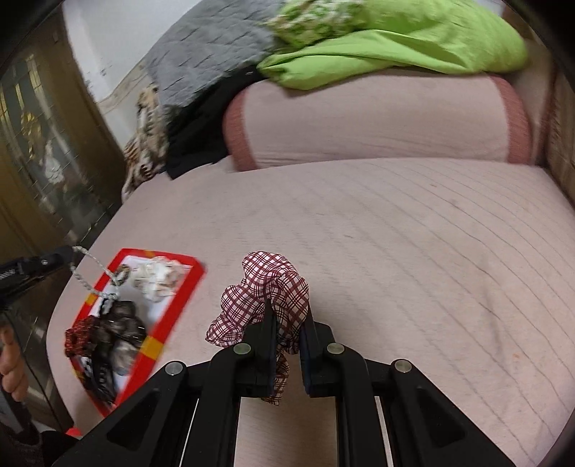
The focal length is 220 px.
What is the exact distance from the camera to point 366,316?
0.196 metres

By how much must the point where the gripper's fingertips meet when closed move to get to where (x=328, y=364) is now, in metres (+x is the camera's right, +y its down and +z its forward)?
(0.015, 0.006, -0.058)

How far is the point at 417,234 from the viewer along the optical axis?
0.778 ft

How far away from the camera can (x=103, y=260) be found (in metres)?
0.466

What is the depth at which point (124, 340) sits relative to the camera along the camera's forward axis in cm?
20.1

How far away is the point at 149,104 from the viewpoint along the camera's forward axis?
58.5 centimetres

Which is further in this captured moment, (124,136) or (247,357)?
(124,136)

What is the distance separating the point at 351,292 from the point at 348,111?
14.32 inches

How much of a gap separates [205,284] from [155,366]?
13.7cm

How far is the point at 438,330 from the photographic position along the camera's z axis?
15.7 cm

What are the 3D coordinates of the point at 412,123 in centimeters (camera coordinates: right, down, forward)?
(25.5, -24.7, 33.4)

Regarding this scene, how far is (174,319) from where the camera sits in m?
0.249

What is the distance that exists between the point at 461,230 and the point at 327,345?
0.256 meters

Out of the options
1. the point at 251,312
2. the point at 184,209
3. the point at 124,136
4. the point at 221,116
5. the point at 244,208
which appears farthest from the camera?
the point at 124,136

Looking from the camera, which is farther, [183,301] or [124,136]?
[124,136]

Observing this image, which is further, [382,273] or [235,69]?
[235,69]

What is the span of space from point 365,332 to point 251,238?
0.211m

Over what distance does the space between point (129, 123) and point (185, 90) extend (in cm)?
67.0

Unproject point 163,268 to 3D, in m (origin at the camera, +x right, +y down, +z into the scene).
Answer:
(-0.176, 0.031, 0.287)

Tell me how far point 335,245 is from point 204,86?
2.119ft

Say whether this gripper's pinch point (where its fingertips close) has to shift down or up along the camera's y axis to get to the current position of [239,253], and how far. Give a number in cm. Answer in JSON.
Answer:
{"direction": "up", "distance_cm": 2.7}

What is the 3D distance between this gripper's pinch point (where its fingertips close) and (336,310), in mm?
101

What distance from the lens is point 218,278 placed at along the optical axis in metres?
0.291

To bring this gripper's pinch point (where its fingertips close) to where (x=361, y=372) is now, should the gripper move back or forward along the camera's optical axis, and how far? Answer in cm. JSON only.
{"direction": "back", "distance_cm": 6.8}

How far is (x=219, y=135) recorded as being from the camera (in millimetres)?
576

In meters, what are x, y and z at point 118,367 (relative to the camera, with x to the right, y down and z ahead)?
(-0.212, 0.154, 0.189)

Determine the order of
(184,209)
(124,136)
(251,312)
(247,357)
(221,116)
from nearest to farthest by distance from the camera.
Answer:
(247,357), (251,312), (184,209), (221,116), (124,136)
